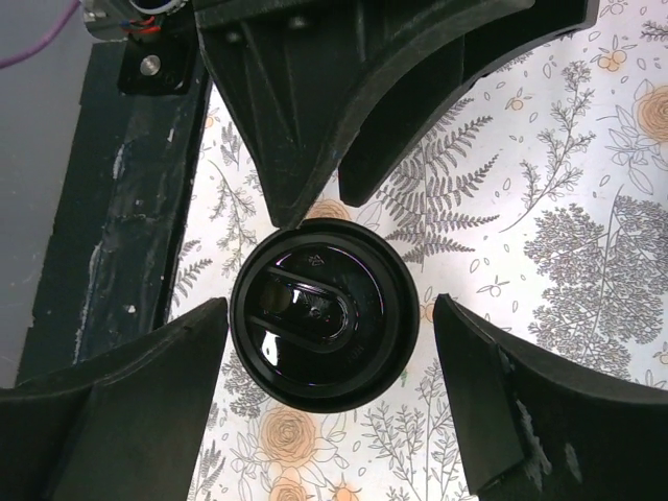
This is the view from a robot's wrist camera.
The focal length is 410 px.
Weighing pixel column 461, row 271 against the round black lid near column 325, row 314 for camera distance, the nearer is the round black lid near column 325, row 314.
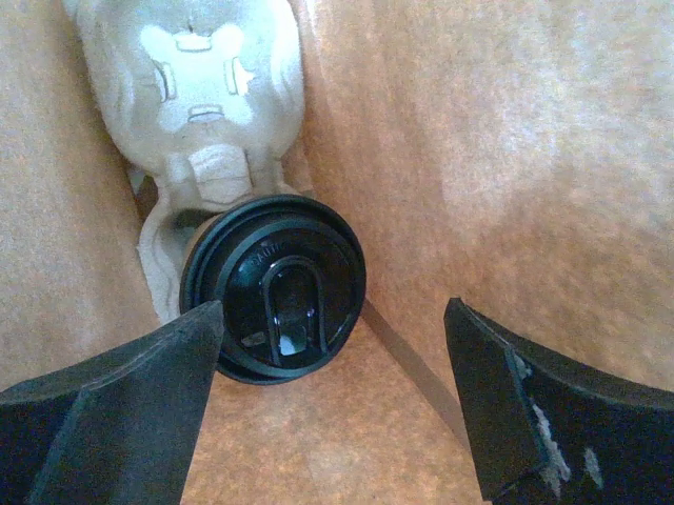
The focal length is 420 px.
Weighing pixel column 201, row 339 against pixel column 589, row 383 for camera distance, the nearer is pixel column 589, row 383.
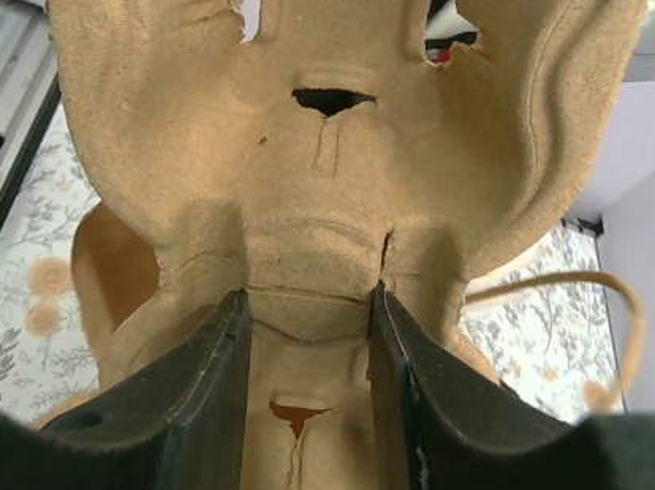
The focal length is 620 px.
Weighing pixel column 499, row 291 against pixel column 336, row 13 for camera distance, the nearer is pixel column 336, row 13.
